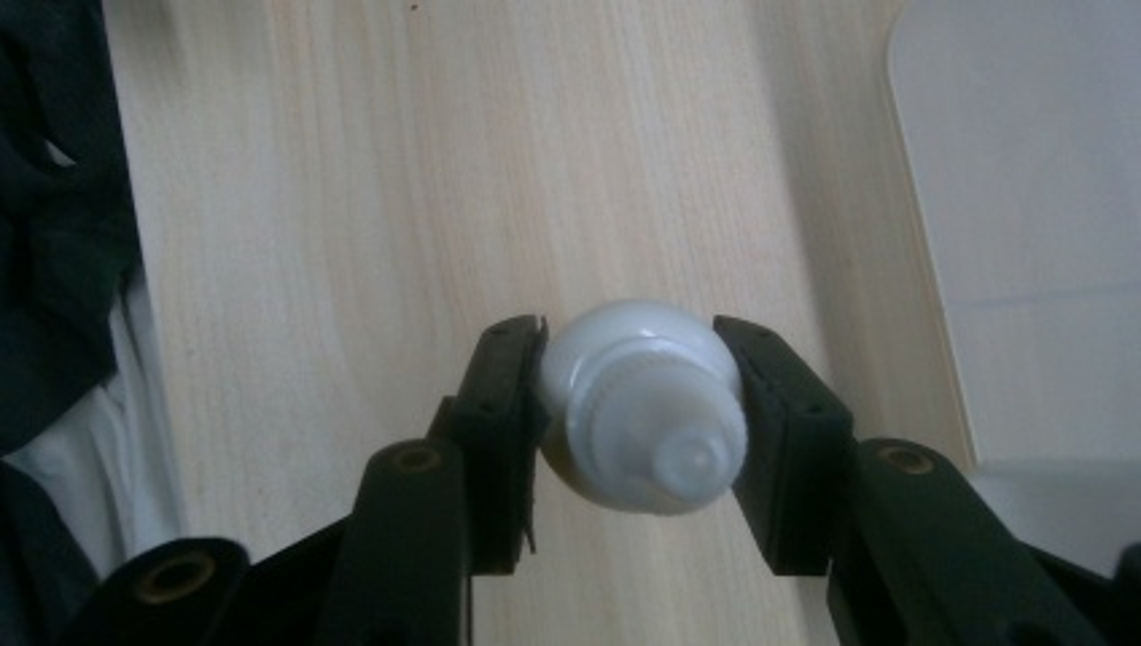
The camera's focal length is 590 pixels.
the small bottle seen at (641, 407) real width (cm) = 2.6
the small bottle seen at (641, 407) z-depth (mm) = 71
